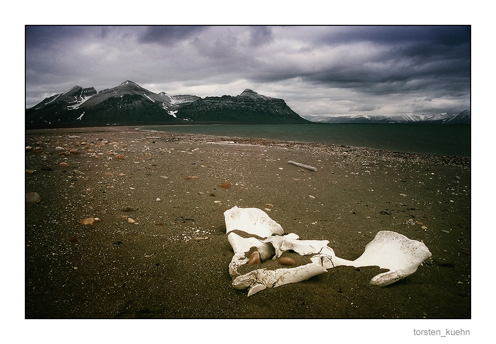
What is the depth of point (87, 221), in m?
2.439
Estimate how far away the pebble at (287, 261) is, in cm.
195.5
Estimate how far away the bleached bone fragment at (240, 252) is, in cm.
213.9
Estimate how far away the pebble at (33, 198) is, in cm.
252.1
